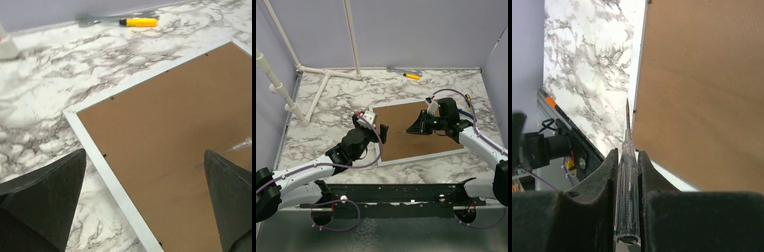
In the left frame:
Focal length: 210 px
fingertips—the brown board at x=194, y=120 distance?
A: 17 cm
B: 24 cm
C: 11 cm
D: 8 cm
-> B
